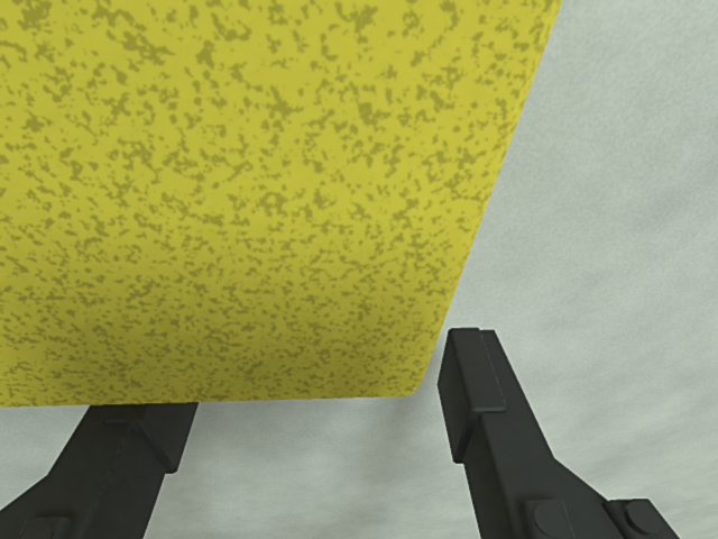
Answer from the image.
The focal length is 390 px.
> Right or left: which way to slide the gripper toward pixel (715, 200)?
right
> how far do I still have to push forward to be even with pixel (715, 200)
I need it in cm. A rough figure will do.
2 cm
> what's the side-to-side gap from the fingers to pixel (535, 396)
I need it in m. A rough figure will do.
0.08 m to the right
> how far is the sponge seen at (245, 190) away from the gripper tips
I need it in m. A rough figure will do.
0.07 m
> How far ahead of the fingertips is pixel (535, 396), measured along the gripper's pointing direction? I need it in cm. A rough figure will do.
2 cm
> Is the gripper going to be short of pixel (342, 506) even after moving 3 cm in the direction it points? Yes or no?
no
